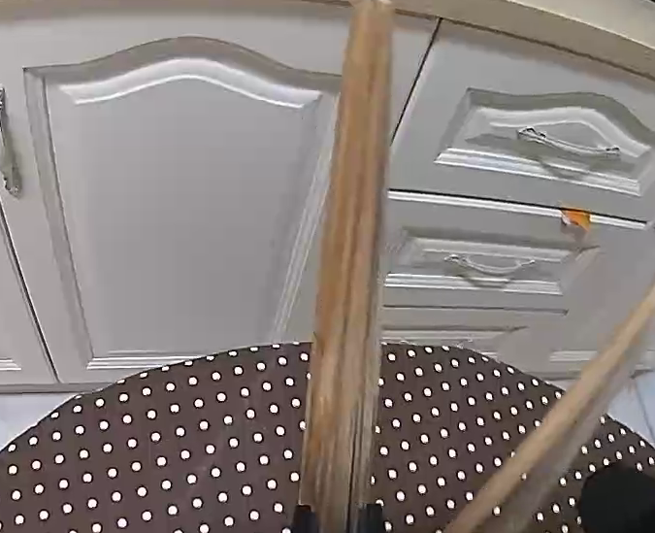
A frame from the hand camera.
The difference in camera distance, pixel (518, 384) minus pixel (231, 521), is 3.1 inches.
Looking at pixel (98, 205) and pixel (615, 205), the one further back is pixel (615, 205).
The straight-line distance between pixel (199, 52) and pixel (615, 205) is 21.0 inches.
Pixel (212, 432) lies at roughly 10.5 inches from the camera.
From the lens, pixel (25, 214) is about 23.1 inches away.
